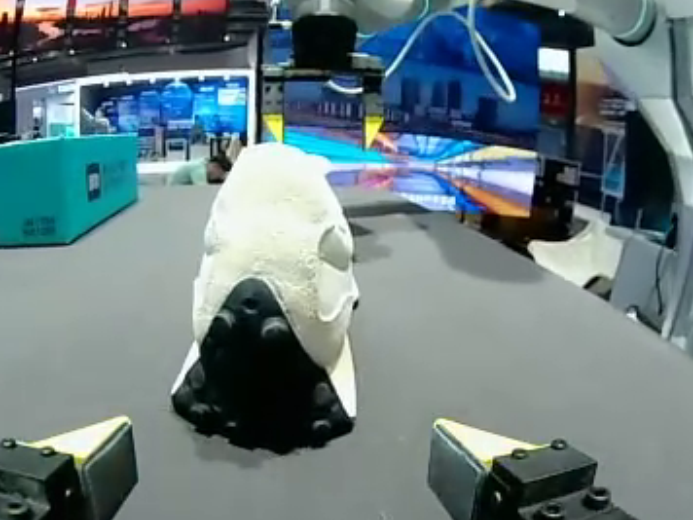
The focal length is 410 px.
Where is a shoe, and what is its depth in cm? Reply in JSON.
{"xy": [273, 289], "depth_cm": 15.3}
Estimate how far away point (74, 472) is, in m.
0.068
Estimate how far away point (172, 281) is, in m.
0.372
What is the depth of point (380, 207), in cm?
80.6
